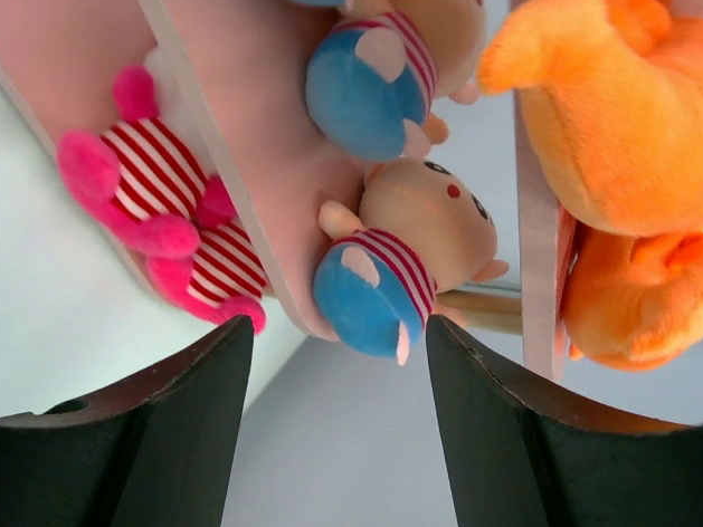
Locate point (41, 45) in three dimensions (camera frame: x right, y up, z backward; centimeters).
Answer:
(-21.3, 15.1, -29.8)

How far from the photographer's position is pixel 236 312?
1.216ft

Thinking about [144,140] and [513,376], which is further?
[144,140]

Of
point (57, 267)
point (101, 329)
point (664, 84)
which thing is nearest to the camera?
point (664, 84)

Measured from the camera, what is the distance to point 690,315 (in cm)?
15.7

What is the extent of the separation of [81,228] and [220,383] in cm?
31.8

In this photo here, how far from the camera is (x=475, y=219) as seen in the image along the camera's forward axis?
320 mm

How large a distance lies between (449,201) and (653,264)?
0.140 meters

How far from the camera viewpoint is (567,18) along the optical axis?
11.0cm

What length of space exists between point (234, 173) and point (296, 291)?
0.312 feet

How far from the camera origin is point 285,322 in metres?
0.614

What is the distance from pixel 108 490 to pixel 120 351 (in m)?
0.386

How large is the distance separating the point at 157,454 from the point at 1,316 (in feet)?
1.076

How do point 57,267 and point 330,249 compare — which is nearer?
point 330,249

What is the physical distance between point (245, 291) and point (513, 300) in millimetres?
225

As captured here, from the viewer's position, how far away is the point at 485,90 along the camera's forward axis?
0.362 feet

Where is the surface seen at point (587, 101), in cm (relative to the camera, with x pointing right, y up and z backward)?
(6.3, 4.4, -11.7)

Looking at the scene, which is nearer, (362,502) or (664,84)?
(664,84)

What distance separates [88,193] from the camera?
294 millimetres

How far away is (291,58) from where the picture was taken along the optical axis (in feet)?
0.889

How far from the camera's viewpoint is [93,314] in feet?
1.223

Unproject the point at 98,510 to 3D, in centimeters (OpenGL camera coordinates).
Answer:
(-3.6, -3.5, -6.1)

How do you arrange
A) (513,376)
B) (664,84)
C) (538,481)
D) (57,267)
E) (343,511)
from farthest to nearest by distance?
(343,511), (57,267), (664,84), (513,376), (538,481)
